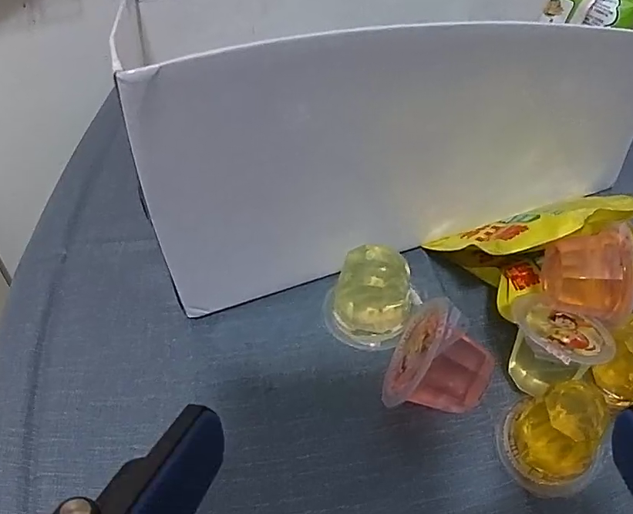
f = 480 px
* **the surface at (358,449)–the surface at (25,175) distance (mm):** 681
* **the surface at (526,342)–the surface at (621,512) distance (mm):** 82
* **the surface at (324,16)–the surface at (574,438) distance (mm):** 330
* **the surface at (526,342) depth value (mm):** 170
